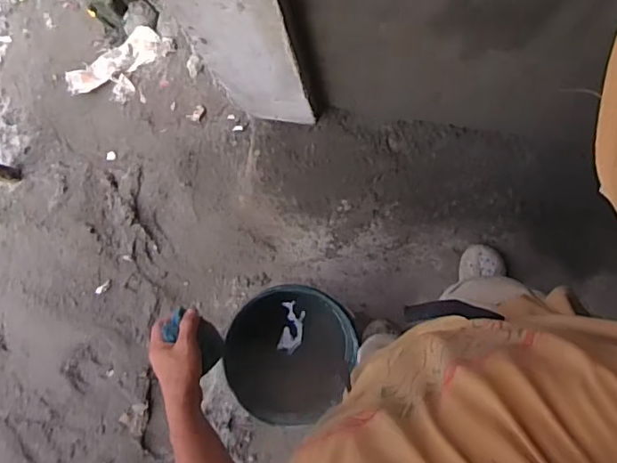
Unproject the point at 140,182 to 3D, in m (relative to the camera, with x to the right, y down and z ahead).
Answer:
(-0.518, -0.152, 1.660)

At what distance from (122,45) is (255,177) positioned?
2.473ft

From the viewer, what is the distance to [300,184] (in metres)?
1.523

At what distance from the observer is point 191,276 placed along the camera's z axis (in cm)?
154.0

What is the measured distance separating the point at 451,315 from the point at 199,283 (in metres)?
0.941

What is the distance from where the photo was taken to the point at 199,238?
1556 millimetres

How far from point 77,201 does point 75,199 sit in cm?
1.4

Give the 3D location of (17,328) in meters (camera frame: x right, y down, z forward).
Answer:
(-0.833, 0.279, 1.543)

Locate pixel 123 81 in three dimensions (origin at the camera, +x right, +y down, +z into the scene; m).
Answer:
(-0.628, -0.509, 1.829)

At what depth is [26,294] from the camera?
1566mm

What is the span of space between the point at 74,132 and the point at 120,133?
168mm

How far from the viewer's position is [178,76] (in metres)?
1.786

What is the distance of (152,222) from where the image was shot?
1.591 m

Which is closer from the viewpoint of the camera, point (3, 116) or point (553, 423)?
point (553, 423)

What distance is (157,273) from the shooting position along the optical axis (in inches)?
60.38

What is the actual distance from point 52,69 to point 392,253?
4.533 feet

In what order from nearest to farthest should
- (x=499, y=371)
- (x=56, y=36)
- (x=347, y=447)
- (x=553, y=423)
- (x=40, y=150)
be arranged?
(x=553, y=423) < (x=499, y=371) < (x=347, y=447) < (x=40, y=150) < (x=56, y=36)

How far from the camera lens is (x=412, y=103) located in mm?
1490

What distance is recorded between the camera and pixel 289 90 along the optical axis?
122.0 centimetres

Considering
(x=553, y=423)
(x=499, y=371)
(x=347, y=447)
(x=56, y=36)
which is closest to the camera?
(x=553, y=423)

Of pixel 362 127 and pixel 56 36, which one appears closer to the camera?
pixel 362 127

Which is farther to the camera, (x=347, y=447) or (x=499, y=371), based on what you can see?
(x=347, y=447)

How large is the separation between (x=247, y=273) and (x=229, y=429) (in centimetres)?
43.8
